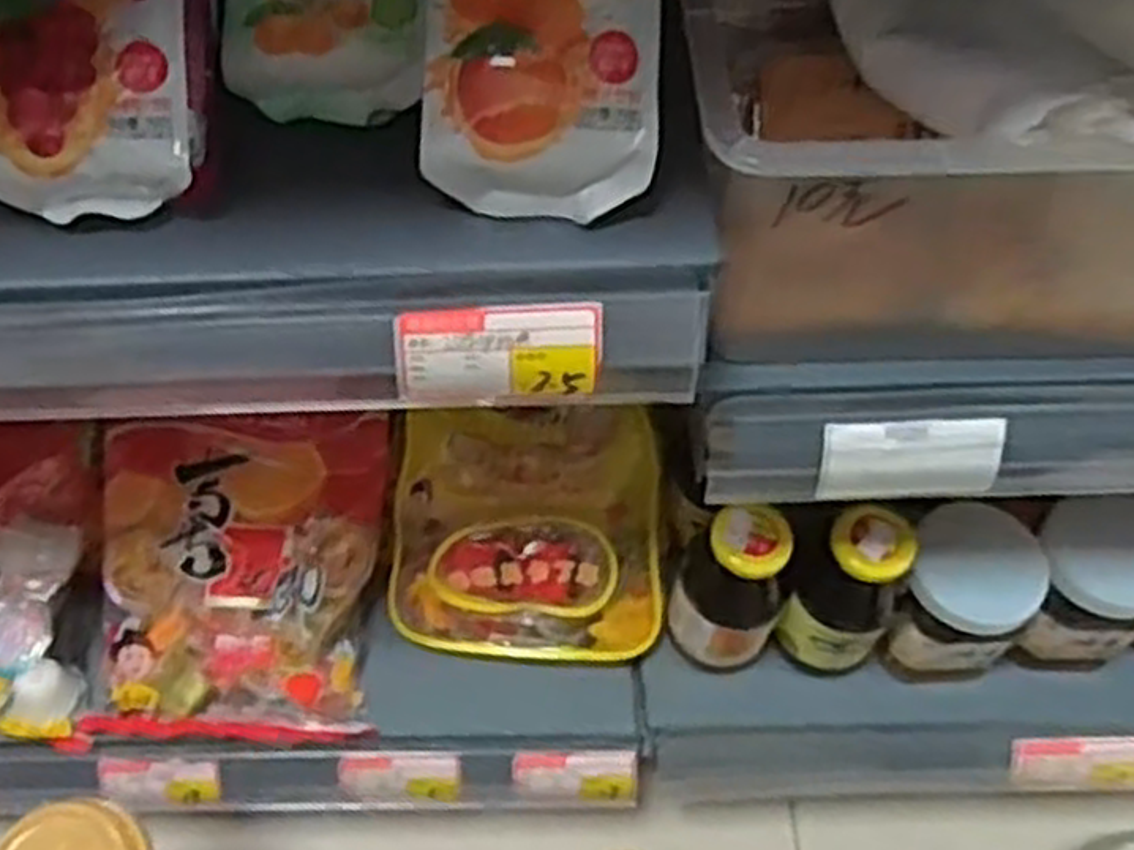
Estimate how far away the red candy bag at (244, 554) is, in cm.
71.4
